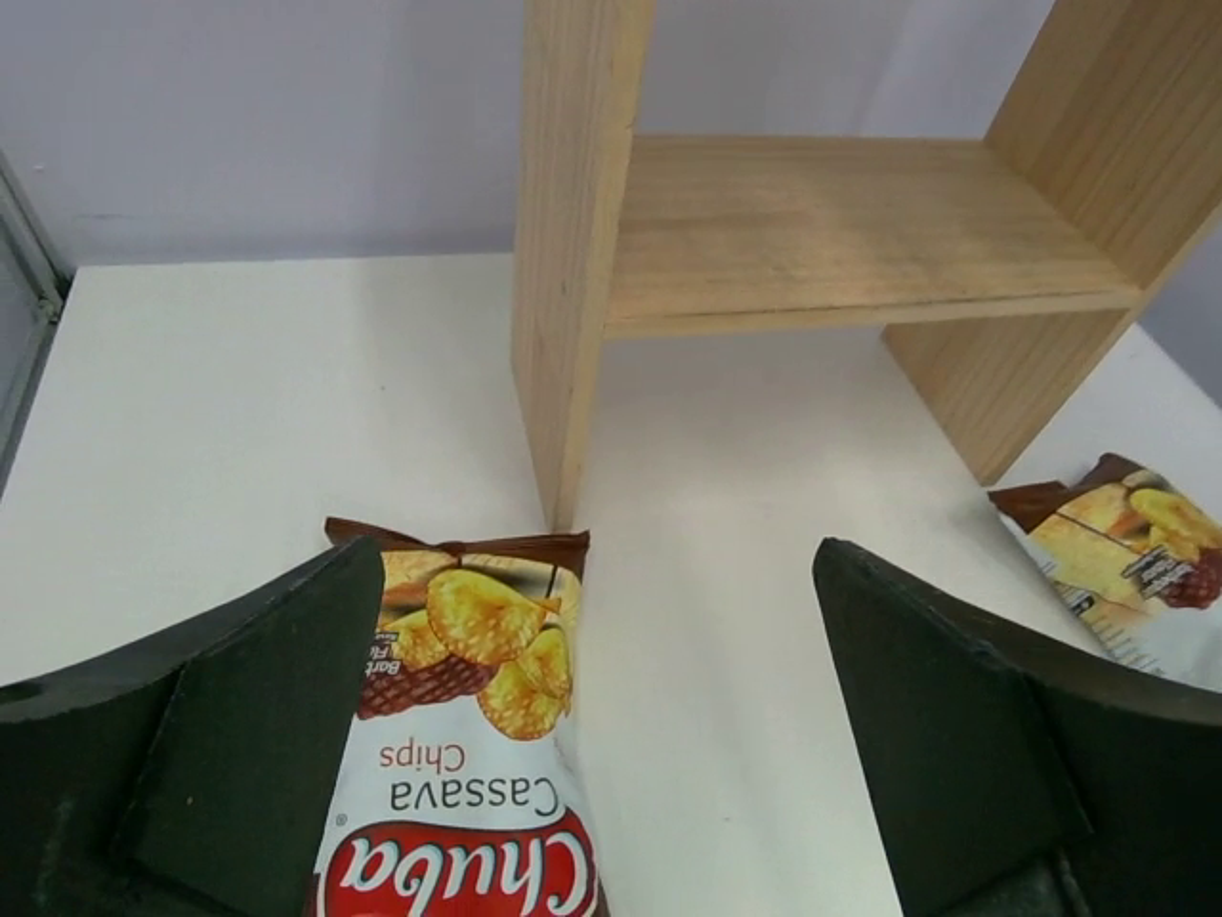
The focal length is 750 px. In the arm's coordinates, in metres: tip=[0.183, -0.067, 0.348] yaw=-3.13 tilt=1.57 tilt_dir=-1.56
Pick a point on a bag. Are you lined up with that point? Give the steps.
Bag: pixel (461, 816)
Where the gripper would land if lowered vertically: (540, 869)
Gap right in the image ≈ -0.041 m
Gap up in the image ≈ 0.019 m
Image right, in the arm's axes = (cos(yaw), sin(yaw)) = (cos(-3.13), sin(-3.13)) = (-1.000, -0.012)
Image up, in the arm's axes = (-sin(yaw), cos(yaw)) = (0.012, -1.000)
Move = gap right * image right + gap up * image up = -0.041 * (-1.000, -0.012) + 0.019 * (0.012, -1.000) = (0.041, -0.019) m
New position = tip + move = (0.183, -0.067) + (0.041, -0.019) = (0.224, -0.086) m
Length of the move = sqrt(0.041^2 + (-0.019)^2) = 0.045 m
Lined up (within 0.02 m)? 0.045 >= 0.02, so no
